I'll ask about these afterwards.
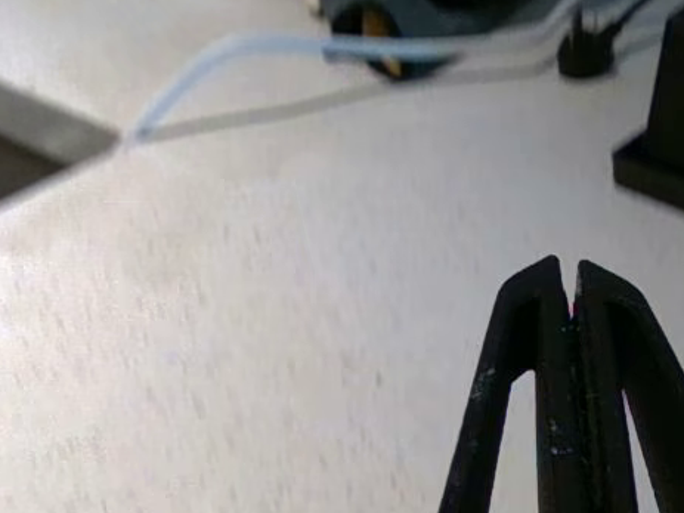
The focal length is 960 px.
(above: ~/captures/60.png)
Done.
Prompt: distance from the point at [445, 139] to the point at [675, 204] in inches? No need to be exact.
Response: 5 inches

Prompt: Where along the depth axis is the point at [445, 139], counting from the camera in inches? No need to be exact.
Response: 21 inches

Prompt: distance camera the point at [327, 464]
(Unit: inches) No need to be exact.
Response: 13 inches

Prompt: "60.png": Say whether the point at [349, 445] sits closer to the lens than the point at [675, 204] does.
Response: Yes

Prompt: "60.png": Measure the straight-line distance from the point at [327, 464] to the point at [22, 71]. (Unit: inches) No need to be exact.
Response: 15 inches

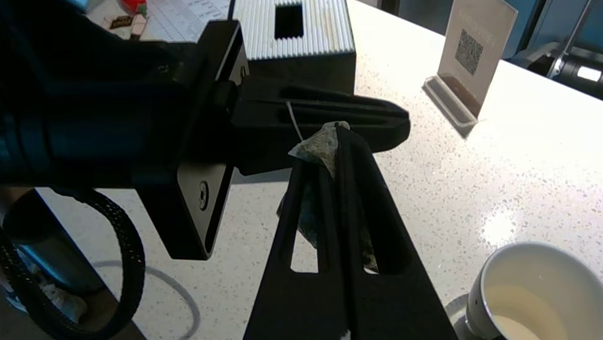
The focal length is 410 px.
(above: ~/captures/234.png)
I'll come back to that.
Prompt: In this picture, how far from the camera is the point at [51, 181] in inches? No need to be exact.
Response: 7 inches

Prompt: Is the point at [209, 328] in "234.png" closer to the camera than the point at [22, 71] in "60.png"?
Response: Yes

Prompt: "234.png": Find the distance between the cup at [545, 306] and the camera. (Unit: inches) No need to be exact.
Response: 13 inches

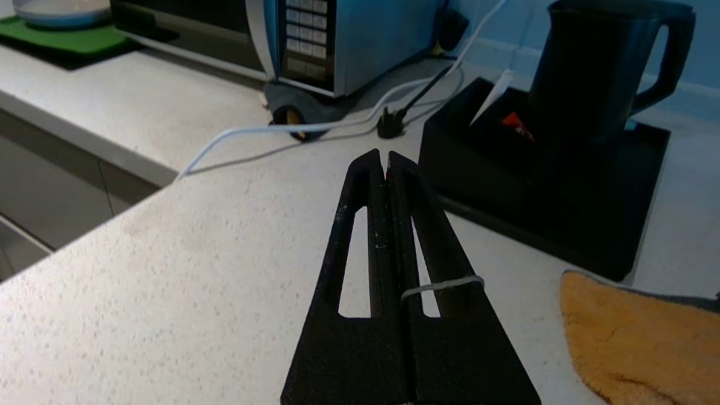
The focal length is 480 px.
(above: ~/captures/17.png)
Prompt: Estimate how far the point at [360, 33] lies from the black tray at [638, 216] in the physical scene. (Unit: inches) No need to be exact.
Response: 16 inches

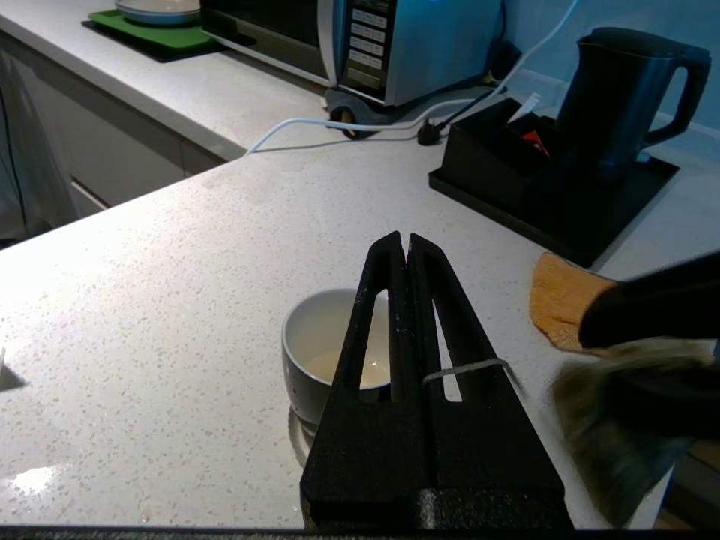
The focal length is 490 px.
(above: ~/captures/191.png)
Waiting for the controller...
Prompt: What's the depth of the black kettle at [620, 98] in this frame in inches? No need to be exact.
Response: 26 inches

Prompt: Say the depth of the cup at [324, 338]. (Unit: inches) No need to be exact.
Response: 13 inches

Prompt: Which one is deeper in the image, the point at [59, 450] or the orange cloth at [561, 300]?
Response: The orange cloth at [561, 300]

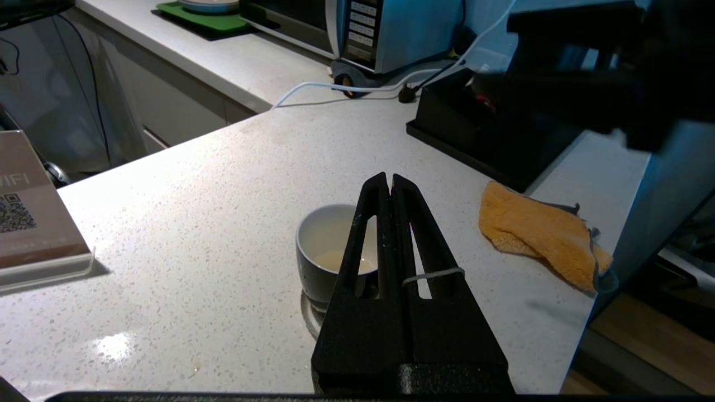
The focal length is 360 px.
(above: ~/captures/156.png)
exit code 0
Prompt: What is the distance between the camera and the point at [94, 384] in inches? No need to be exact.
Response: 12 inches

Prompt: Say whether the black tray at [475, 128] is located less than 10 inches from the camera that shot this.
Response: No

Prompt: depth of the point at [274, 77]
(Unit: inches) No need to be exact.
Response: 32 inches

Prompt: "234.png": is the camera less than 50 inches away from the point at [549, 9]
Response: No

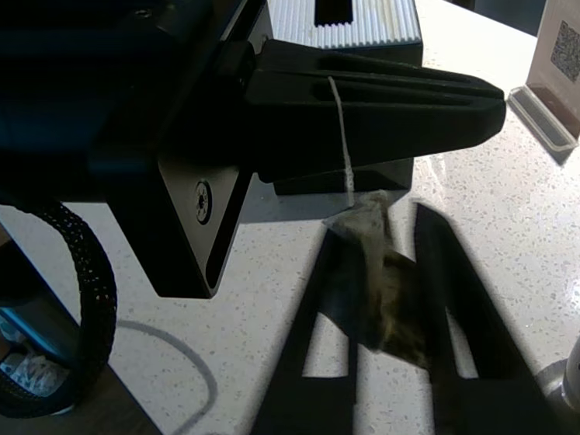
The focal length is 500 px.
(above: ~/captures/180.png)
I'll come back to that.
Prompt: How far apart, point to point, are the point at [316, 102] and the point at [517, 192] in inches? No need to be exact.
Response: 15 inches

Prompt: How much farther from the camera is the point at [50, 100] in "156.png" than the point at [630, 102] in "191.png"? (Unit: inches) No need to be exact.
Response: 29 inches

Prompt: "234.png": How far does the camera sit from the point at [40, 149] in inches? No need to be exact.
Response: 7 inches

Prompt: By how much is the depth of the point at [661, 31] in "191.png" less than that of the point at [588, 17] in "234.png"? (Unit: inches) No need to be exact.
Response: 18 inches

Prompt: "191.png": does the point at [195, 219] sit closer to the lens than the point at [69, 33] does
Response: Yes

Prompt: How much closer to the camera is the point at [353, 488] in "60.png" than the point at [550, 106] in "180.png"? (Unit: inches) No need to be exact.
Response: 7 inches

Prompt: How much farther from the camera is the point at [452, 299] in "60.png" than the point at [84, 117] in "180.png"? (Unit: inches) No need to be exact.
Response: 11 inches

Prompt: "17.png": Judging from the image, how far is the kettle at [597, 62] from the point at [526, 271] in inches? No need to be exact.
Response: 11 inches

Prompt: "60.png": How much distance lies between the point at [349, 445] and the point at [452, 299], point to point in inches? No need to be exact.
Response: 4 inches

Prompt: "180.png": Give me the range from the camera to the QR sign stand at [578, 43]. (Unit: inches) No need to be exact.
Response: 17 inches

